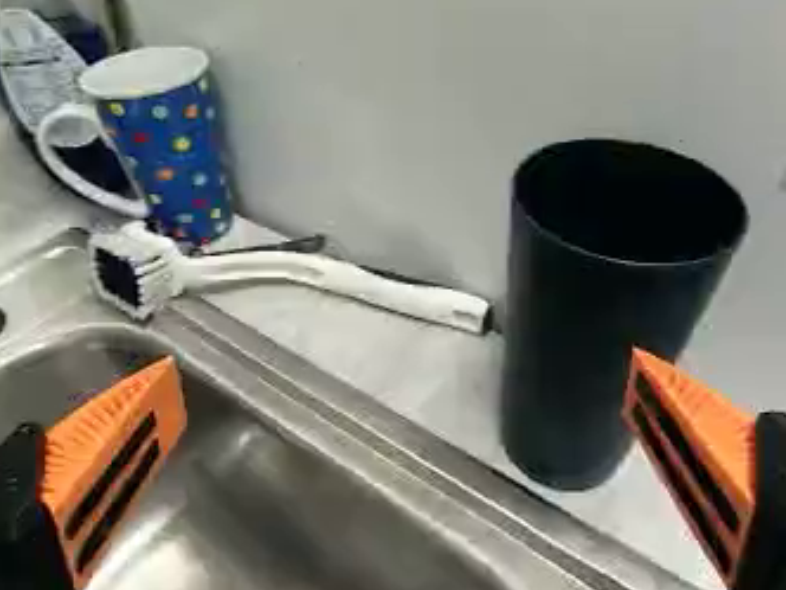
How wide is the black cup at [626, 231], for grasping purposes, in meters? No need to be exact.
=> Roughly 0.07 meters.
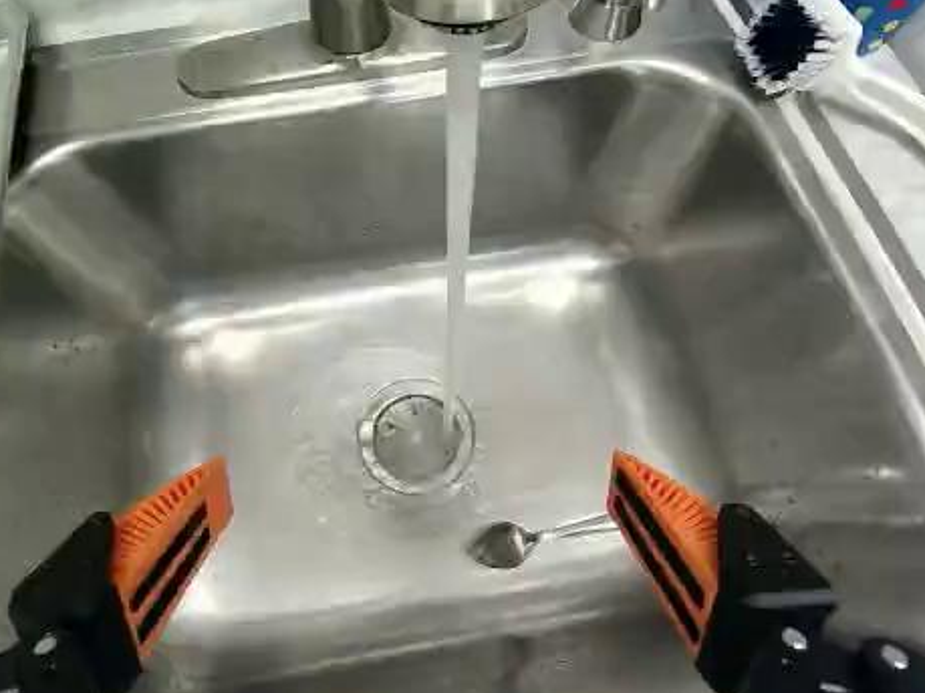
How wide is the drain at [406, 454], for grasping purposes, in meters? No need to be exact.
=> Roughly 0.11 meters.
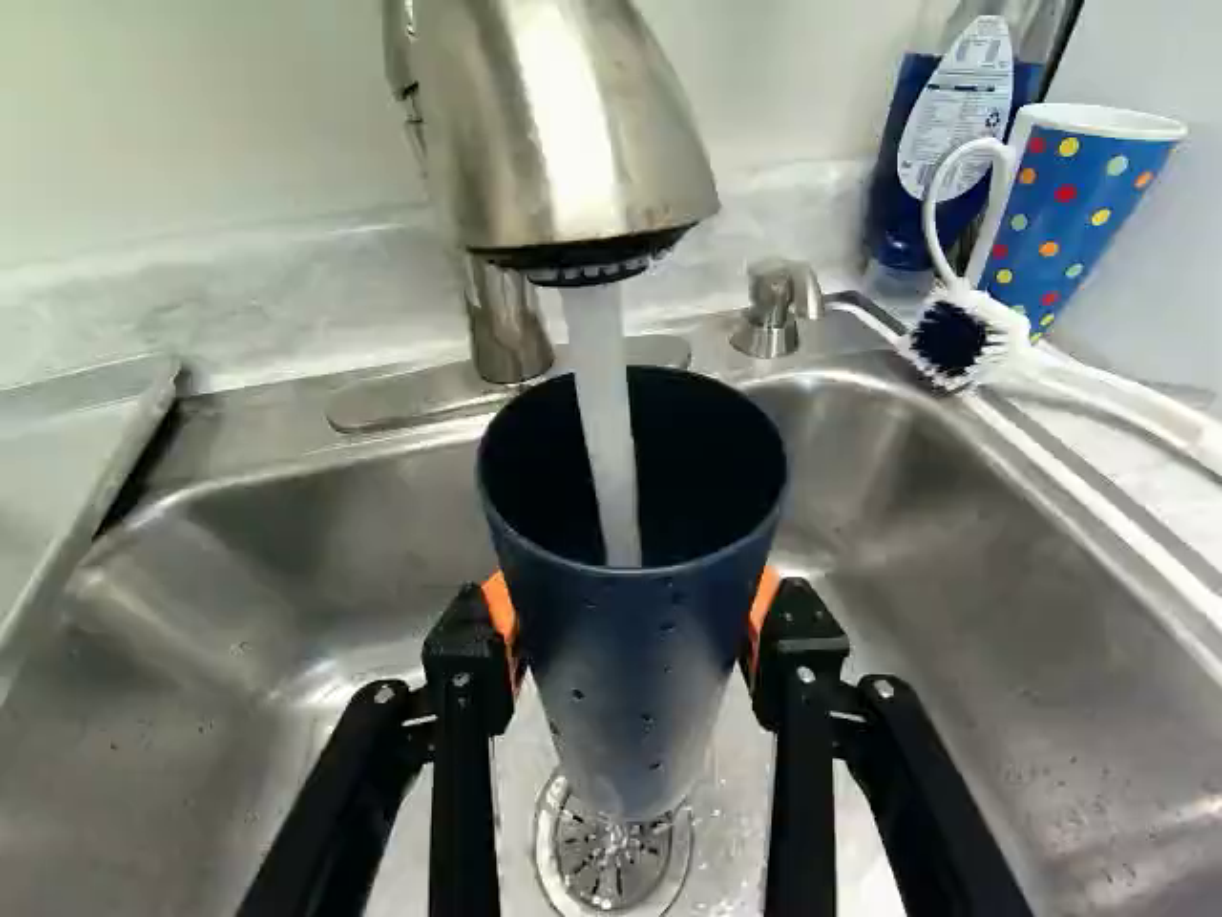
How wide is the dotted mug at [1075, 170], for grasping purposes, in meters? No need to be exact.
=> Roughly 0.11 meters.
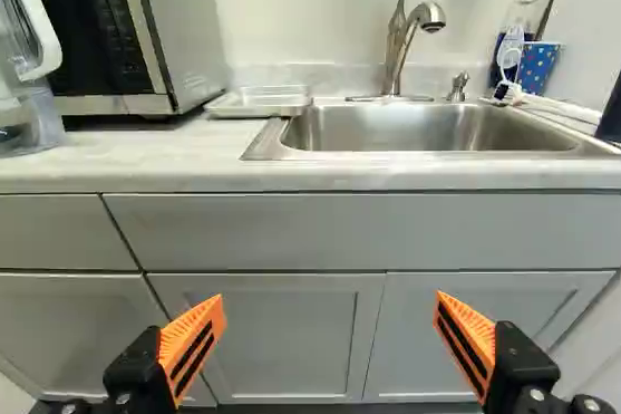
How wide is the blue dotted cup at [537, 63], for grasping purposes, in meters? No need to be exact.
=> Roughly 0.08 meters.
